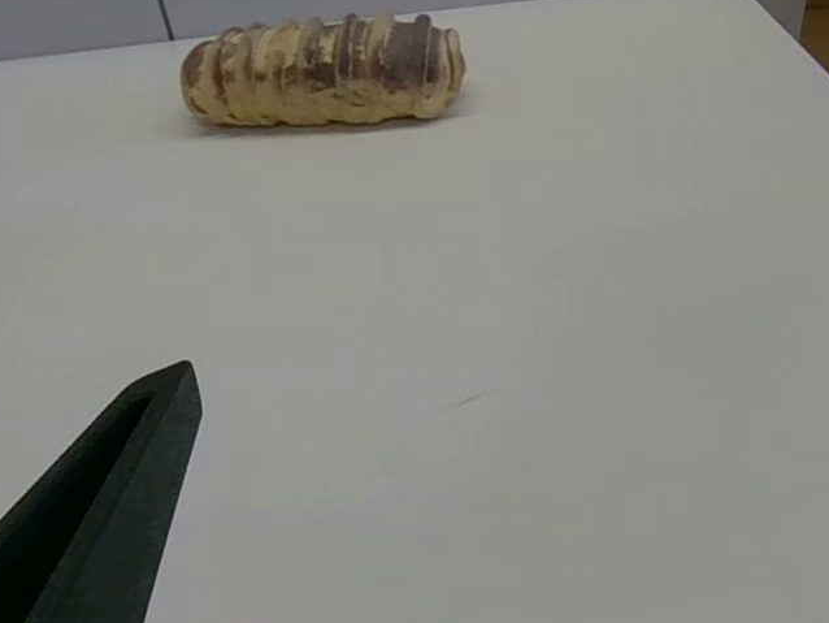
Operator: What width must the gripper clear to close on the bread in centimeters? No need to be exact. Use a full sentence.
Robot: Edge to edge, the bread spans 5 centimetres.
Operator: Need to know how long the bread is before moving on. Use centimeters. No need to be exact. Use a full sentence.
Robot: The overall length of the bread works out to 16 centimetres.
